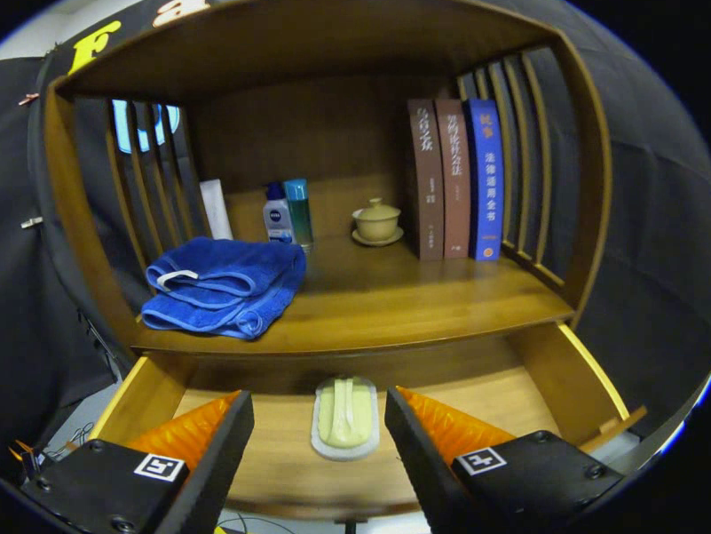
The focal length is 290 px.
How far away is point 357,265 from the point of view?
1.402 ft

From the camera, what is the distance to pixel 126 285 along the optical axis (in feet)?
2.96

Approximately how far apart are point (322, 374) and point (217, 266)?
21.3 centimetres

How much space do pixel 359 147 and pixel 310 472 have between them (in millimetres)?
560

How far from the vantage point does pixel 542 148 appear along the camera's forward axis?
0.27 m

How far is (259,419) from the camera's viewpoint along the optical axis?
0.968 feet

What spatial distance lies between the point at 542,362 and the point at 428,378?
15.7cm

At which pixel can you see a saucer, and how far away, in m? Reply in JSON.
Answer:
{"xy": [378, 241], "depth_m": 0.478}

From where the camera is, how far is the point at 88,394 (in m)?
0.76

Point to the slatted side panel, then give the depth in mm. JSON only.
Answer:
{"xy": [524, 148], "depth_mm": 311}

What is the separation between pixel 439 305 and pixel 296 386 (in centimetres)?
21.7

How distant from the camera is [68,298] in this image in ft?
2.48

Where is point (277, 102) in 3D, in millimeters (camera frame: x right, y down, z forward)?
(-129, -345, 435)

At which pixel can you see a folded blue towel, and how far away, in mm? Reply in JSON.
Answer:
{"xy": [226, 286], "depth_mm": 296}

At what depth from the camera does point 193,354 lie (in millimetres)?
259

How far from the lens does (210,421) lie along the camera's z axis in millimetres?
95

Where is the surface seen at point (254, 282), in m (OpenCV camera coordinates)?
(-0.106, 0.019, 0.292)

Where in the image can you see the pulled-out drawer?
(577, 379)

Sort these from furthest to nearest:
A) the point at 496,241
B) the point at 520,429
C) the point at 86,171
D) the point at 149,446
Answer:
the point at 86,171
the point at 496,241
the point at 520,429
the point at 149,446

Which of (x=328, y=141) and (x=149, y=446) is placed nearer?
(x=149, y=446)

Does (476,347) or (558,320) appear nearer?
(558,320)

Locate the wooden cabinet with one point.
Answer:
[311, 33]

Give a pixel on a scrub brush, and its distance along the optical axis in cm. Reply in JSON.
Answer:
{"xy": [345, 418], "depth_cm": 26.7}
